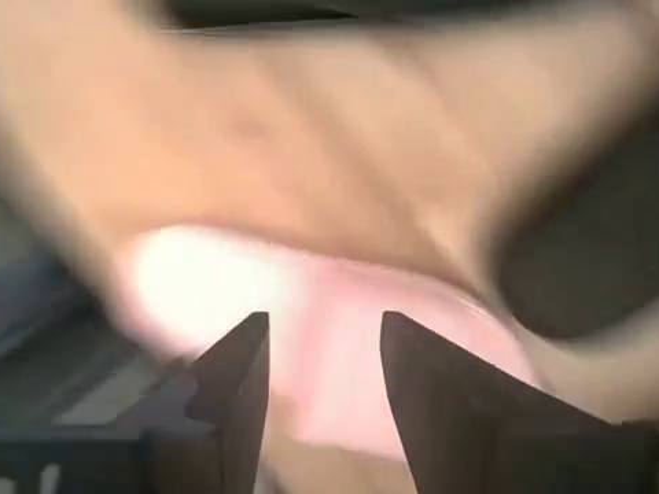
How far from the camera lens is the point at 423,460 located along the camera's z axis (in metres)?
0.08

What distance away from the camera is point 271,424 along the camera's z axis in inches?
12.08

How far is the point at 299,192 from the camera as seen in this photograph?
0.26 meters

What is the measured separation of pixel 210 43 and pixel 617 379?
299 mm

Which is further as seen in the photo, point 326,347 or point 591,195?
point 326,347

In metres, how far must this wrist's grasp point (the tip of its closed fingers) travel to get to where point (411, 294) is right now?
0.17

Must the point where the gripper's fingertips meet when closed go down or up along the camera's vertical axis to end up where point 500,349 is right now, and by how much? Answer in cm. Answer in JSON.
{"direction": "down", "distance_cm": 4.1}

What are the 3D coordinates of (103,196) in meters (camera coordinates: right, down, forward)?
(-0.149, -0.033, 0.281)

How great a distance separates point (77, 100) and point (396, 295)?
232mm

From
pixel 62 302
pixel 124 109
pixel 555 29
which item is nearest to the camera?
pixel 555 29

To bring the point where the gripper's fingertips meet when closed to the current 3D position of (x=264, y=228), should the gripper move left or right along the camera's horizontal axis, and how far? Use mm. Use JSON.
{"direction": "left", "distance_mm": 41}

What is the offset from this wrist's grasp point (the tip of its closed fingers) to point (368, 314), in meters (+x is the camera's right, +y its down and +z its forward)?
(0.023, 0.022, 0.167)

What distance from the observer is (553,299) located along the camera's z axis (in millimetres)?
250

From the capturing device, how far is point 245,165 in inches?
10.36

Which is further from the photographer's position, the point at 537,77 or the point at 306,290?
the point at 306,290

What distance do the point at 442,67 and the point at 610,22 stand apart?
3.03 inches

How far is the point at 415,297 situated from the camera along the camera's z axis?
27.0 cm

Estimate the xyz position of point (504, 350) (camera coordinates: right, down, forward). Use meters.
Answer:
(0.102, 0.061, 0.271)

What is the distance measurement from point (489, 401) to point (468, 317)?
212 millimetres

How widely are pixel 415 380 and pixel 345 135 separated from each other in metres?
0.19

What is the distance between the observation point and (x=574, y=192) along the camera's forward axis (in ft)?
0.77

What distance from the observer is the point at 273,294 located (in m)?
0.28

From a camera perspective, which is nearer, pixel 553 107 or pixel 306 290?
pixel 553 107

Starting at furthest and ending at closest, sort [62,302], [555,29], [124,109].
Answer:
[62,302] → [124,109] → [555,29]

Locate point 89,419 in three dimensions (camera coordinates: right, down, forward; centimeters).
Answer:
(-18.1, 13.0, 31.8)

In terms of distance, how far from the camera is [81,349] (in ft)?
1.02

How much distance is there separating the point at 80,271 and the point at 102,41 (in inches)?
5.97
